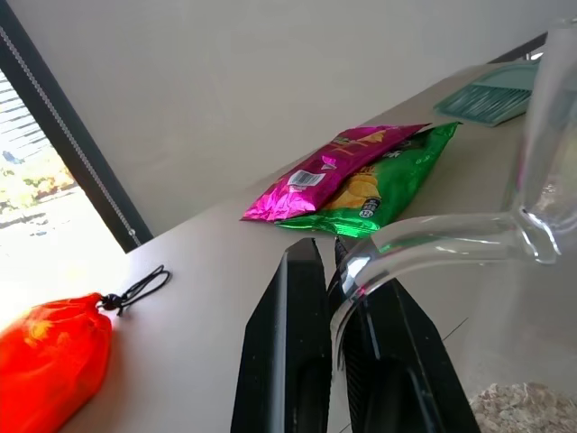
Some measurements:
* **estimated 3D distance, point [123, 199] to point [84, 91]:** 176 mm.
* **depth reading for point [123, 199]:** 596 mm.
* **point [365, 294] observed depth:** 68 mm.
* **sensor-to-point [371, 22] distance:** 730 mm.
